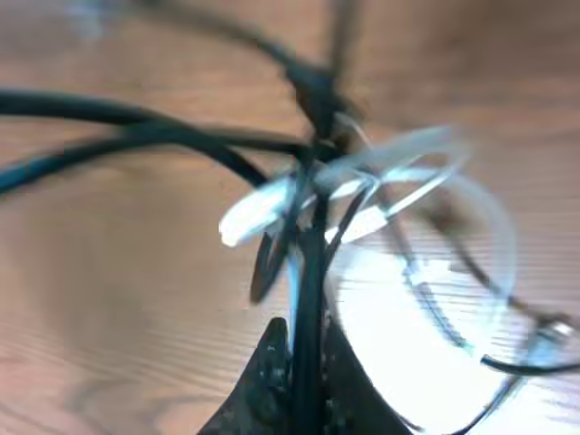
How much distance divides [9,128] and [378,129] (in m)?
0.368

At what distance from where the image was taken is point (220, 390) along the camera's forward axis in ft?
1.016

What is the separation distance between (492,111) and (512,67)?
1.01 inches

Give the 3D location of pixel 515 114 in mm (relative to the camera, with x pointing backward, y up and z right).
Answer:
(-216, 58, 126)

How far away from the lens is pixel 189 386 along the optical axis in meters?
0.322

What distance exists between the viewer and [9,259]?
40.5 cm

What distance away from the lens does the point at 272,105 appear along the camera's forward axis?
0.275 metres

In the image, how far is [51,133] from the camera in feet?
1.203

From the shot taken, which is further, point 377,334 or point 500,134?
point 377,334

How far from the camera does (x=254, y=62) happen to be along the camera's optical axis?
278 mm

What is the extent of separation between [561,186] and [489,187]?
35mm

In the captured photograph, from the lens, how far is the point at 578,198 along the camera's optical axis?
0.681 ft

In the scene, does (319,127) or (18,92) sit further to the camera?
(18,92)

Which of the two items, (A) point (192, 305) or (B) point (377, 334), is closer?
(B) point (377, 334)

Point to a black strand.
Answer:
(312,261)

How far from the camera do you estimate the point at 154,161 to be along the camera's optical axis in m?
0.320

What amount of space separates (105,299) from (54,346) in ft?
0.298

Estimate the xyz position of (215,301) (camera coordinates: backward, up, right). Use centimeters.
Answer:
(-30.5, -6.5, -5.8)
